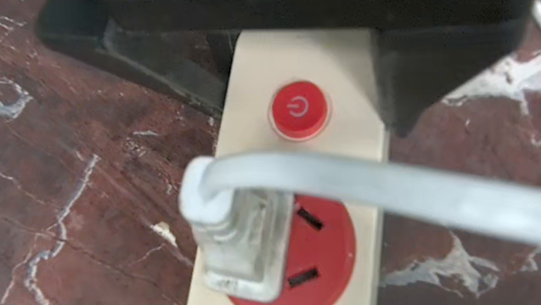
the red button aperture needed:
1.6 cm
